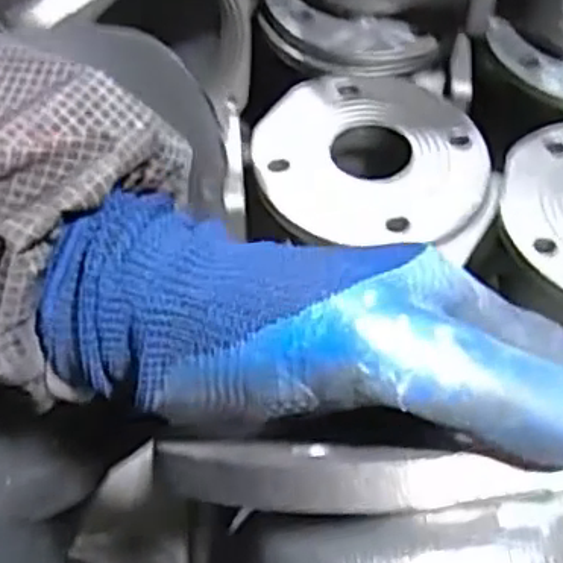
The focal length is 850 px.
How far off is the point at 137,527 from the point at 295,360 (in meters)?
0.492

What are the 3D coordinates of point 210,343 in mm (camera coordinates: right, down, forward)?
(-18, 15, 217)

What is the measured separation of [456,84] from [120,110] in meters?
0.504

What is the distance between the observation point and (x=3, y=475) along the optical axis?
0.326 m

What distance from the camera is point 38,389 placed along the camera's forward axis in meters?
0.249

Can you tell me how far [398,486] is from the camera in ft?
0.725

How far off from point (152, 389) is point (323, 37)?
517 mm

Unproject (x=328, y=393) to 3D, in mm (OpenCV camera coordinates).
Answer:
(12, 27, 211)

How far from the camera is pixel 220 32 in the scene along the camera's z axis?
559mm

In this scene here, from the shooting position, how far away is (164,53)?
0.346 meters

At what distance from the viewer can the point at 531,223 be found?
24.04 inches

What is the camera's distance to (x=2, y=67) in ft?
0.859

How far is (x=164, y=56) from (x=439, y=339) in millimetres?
196

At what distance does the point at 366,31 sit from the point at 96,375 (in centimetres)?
51.8

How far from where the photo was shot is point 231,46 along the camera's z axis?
0.570m

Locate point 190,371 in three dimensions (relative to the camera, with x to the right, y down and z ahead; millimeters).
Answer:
(-23, 23, 223)

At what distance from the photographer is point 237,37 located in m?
0.563

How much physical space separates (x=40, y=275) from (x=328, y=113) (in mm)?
464
